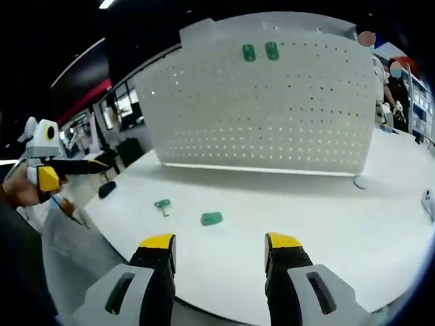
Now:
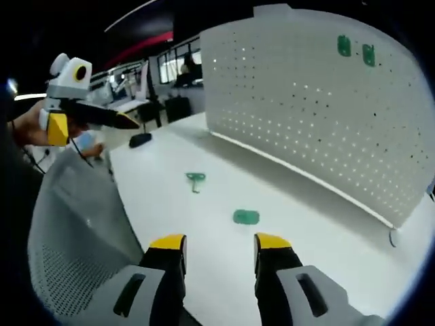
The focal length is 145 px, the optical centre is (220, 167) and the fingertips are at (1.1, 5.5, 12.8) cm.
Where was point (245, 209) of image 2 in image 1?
[209, 213]
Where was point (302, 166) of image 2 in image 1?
[254, 165]
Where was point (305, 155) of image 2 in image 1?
[253, 154]
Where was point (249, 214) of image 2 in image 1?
[214, 216]
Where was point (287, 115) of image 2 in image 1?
[226, 128]
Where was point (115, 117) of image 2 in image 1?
[88, 164]
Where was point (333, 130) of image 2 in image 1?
[269, 126]
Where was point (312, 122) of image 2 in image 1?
[249, 126]
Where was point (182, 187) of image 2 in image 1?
[154, 215]
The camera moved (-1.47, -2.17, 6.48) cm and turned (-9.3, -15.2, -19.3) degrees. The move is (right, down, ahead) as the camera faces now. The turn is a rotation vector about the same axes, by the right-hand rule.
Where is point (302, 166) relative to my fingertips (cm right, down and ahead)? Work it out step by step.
In image 1: (254, 165)
Lens distortion: too large to triangulate
Depth: about 31.1 cm
Right of the camera: about 19.9 cm
Down from the camera: about -0.3 cm
Offset = (right, down, depth) - fingertips = (19.9, -0.3, 31.1) - (1.1, 5.5, 12.8) = (18.8, -5.8, 18.3) cm
Would closing now pinch that exact spot? no
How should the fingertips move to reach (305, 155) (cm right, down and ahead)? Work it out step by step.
In image 1: (253, 154)
Lens distortion: too large to triangulate
Depth: about 29.1 cm
Right of the camera: about 19.7 cm
Down from the camera: about -2.9 cm
Offset = (right, down, depth) - fingertips = (19.7, -2.9, 29.1) - (1.1, 5.5, 12.8) = (18.6, -8.4, 16.3) cm
Would closing now pinch that exact spot? no
